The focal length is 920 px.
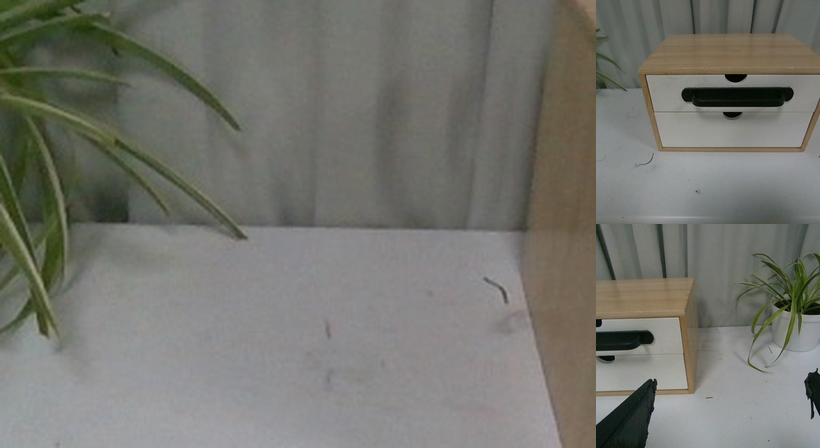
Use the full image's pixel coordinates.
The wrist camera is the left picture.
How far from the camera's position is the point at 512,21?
606mm

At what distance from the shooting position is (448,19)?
620 millimetres

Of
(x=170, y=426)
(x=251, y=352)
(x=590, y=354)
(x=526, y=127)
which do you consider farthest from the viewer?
(x=526, y=127)

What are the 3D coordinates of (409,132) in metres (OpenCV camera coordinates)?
(0.081, -0.066, 0.668)

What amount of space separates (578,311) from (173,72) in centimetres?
33.5

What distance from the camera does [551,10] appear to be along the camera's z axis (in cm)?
60.1

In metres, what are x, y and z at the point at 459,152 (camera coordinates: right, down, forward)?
(0.120, -0.052, 0.674)

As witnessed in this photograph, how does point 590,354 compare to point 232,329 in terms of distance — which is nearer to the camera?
point 590,354

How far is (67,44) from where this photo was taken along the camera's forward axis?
0.645 m

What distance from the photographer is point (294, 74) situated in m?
0.654

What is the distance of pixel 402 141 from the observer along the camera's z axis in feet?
2.209

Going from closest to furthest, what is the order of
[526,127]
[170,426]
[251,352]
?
1. [170,426]
2. [251,352]
3. [526,127]

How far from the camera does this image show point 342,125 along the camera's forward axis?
2.198 ft

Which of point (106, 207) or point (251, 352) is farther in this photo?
point (106, 207)

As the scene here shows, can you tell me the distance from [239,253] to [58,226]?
132 mm

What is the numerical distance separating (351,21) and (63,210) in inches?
9.10

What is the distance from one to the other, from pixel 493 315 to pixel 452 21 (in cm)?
19.9

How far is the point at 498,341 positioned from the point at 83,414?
25.8cm

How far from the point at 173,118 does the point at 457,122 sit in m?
0.205

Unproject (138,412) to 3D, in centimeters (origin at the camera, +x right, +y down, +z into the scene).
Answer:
(-9.0, 10.7, 52.0)

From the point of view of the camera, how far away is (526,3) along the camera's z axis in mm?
599

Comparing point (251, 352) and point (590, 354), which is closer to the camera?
point (590, 354)

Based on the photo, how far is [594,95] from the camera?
0.449 m
